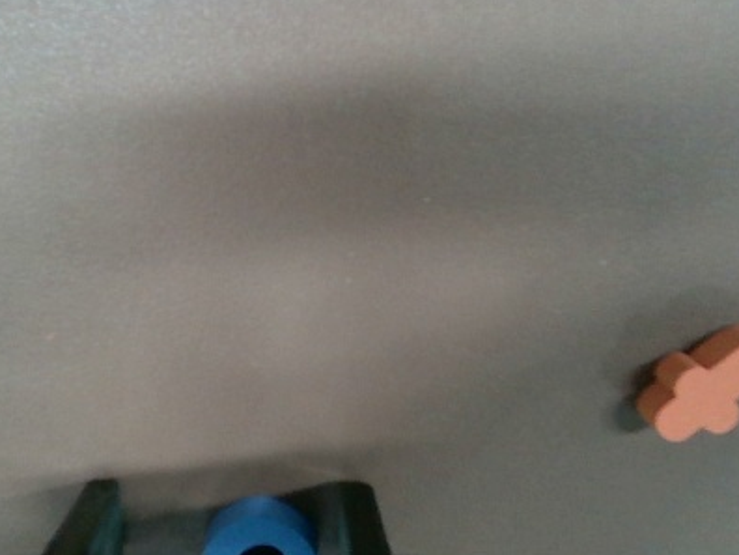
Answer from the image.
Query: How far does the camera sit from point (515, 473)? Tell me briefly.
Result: Depth: 0.159 metres.
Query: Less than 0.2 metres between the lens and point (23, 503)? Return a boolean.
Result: true
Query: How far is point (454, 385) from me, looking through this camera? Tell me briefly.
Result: I'd say 0.151 metres.
